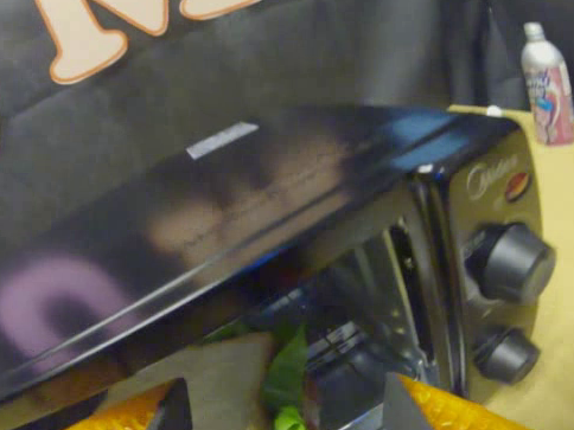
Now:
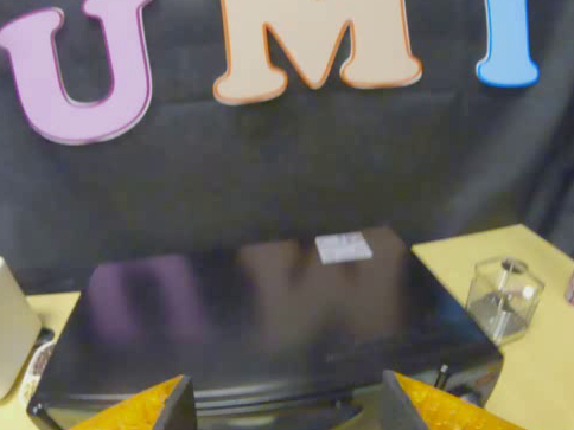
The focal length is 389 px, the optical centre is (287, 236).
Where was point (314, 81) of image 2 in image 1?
[156, 28]
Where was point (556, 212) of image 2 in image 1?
[483, 86]
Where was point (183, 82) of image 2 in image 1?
[21, 84]
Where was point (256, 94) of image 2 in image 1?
[98, 62]
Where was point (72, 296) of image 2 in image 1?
hidden
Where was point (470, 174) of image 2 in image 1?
[373, 73]
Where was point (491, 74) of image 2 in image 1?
out of view
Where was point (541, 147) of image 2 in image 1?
[434, 25]
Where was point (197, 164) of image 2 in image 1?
[70, 163]
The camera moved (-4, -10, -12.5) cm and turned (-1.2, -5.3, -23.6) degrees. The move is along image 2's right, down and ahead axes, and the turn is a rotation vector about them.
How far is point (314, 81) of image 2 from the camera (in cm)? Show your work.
Same point in image 1: (156, 28)
Lens distortion: too large to triangulate
Estimated depth ≈ 58.8 cm
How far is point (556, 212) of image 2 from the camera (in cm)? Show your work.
Same point in image 1: (483, 86)
Lens distortion: too large to triangulate
Estimated depth ≈ 80.0 cm
